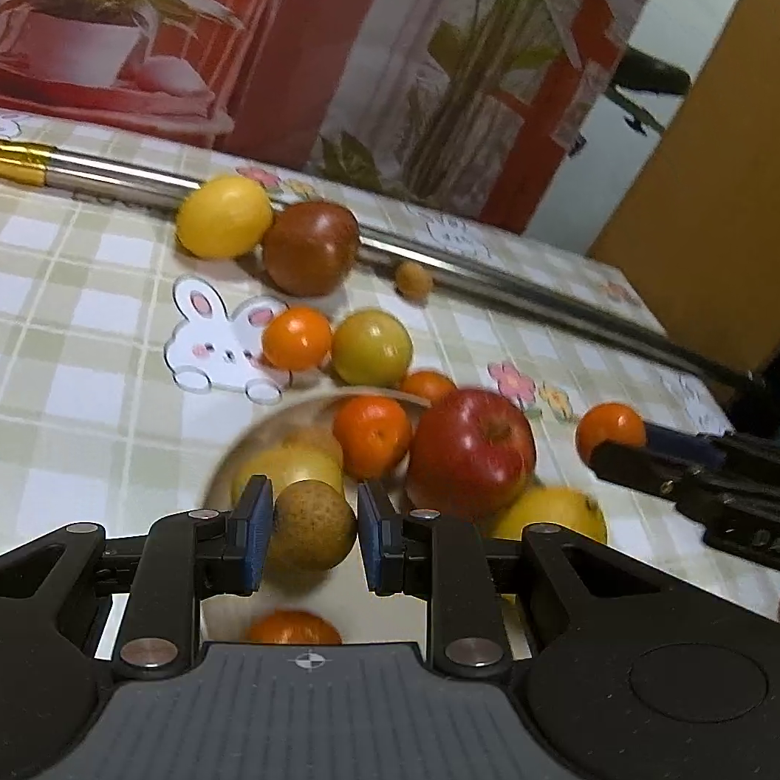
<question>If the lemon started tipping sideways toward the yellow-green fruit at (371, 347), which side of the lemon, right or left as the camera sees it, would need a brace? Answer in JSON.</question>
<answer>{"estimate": "right"}</answer>
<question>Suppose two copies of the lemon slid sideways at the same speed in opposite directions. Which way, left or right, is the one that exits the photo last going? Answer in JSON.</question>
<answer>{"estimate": "right"}</answer>
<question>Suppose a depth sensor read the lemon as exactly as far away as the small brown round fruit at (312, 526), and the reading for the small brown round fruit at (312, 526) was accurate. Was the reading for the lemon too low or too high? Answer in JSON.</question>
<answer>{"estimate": "too low"}</answer>
